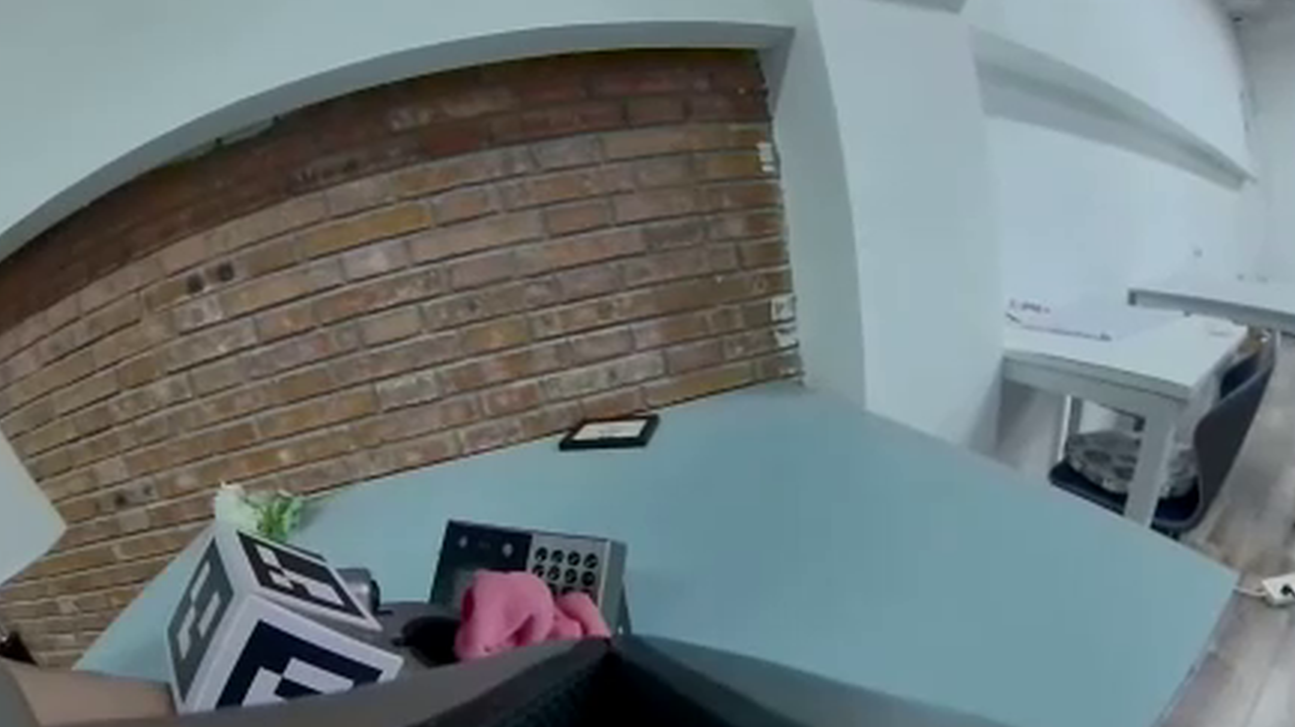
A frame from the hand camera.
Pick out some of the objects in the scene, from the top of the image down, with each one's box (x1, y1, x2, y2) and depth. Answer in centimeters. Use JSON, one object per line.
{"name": "black framed card", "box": [559, 413, 661, 452], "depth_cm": 73.3}
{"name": "green plant", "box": [257, 494, 311, 542], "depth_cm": 57.7}
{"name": "black and white marker cube", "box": [167, 521, 401, 712], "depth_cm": 11.4}

